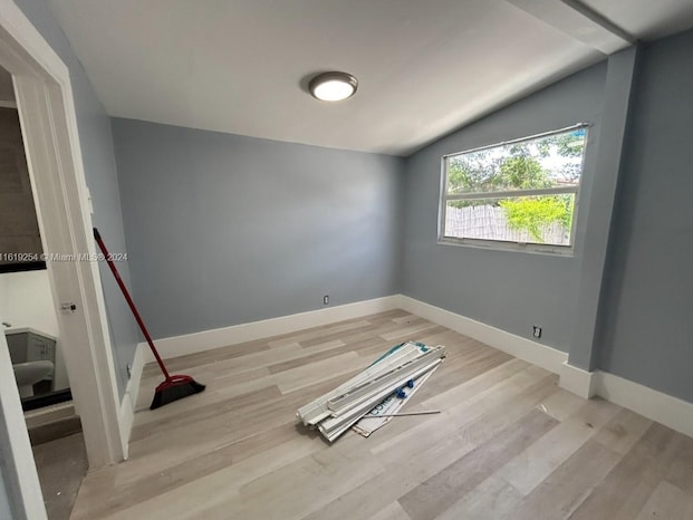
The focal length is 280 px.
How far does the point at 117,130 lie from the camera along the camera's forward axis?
2.28 metres

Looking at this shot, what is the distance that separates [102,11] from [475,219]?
3.24m

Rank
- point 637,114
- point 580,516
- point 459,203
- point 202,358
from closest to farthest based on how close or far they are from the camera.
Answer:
point 580,516
point 637,114
point 202,358
point 459,203

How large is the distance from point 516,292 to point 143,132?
12.1ft

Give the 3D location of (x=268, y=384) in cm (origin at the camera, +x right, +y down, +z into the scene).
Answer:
(-64, 102, 227)

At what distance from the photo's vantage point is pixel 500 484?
1.43 metres

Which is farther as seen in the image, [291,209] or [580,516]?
[291,209]

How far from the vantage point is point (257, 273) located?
3006 millimetres

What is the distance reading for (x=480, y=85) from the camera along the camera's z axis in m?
2.25

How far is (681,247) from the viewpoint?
1.72 meters

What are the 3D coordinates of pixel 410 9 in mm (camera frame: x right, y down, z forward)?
(352, -1383, 1514)

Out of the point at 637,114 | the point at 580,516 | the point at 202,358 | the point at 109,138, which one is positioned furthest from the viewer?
the point at 202,358

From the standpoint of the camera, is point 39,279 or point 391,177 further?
point 391,177

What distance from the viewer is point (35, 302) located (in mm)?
2057

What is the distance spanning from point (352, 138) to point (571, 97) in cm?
195

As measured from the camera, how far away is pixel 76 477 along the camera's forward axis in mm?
1479

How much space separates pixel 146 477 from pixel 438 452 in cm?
160

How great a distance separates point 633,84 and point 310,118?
235cm

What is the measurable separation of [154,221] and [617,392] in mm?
3966

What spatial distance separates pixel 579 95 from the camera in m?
2.16

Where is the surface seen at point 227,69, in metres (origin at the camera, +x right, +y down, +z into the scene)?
(-0.79, -1.27, 1.83)

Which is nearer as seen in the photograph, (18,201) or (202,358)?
(18,201)

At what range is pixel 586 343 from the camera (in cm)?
209
